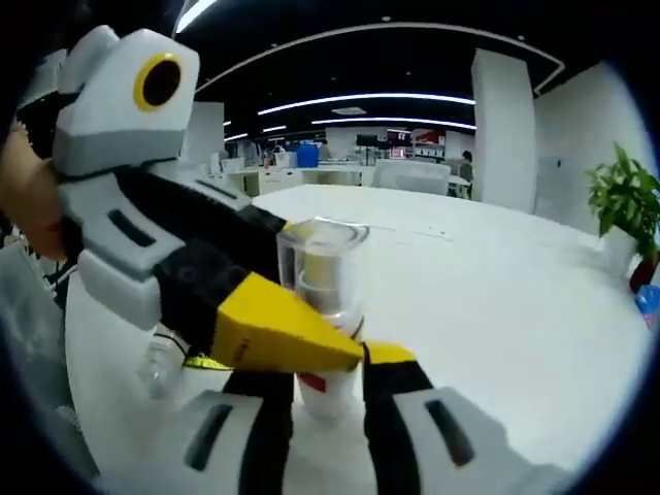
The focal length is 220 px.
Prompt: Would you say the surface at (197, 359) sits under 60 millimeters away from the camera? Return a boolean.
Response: False

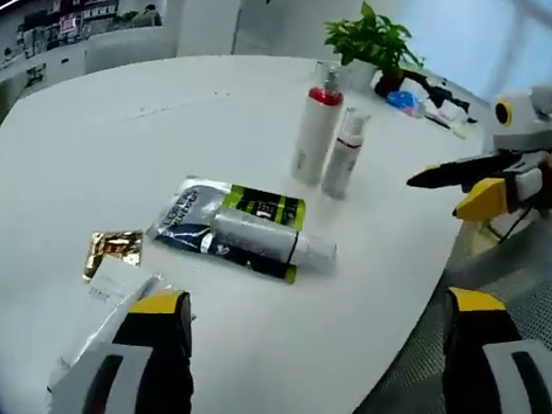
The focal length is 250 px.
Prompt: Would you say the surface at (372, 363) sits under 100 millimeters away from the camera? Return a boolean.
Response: False

